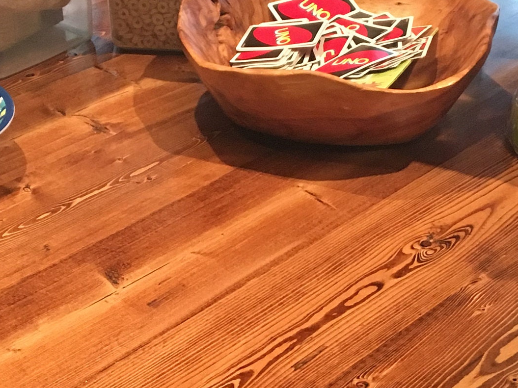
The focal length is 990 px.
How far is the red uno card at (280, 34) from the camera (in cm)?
114.5
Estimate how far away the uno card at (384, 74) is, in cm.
106.2
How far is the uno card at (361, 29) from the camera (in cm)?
115.1
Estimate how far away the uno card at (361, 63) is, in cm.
108.4
